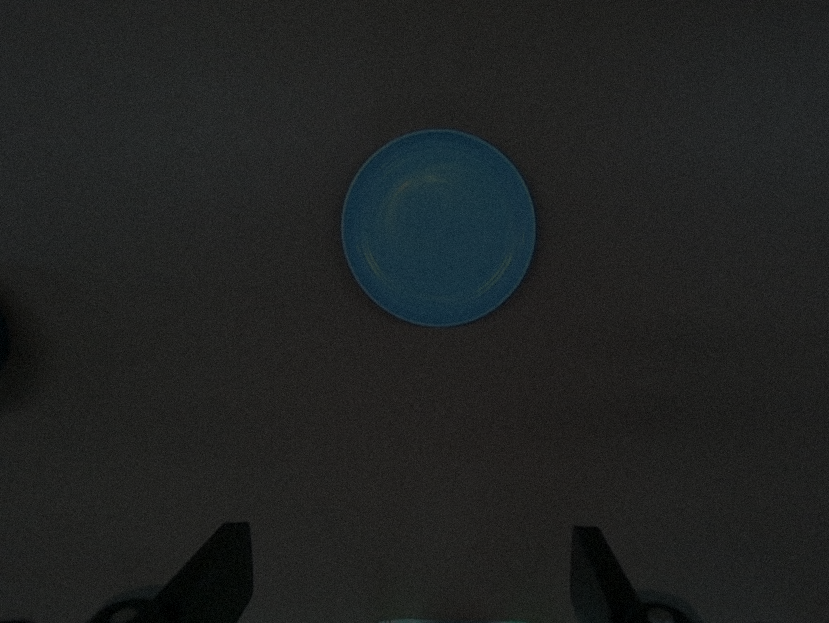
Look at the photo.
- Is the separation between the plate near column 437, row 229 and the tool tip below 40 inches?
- yep
